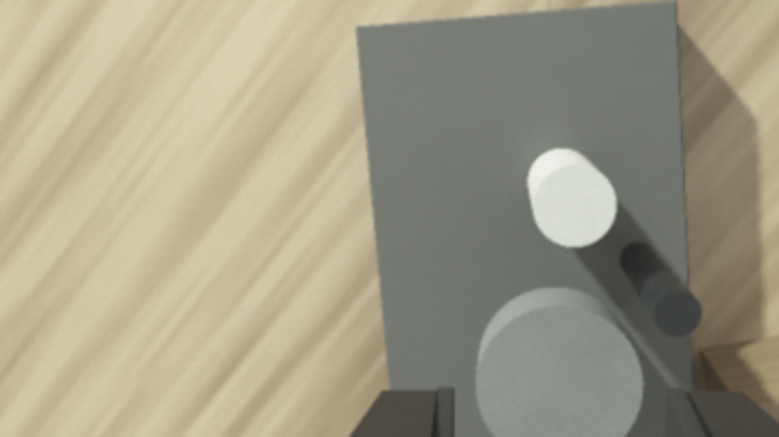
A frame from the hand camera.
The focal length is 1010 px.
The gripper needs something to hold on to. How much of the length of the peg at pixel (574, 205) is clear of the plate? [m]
around 0.04 meters

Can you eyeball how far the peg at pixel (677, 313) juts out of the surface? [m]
around 0.05 meters

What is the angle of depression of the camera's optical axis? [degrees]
around 80 deg

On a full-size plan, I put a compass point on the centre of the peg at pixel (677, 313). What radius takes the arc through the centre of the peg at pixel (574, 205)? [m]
around 0.02 meters

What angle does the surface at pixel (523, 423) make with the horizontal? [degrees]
around 0 deg

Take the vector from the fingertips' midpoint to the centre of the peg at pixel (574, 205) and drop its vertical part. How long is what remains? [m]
around 0.02 meters

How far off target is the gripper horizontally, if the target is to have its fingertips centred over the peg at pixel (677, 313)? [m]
around 0.02 meters

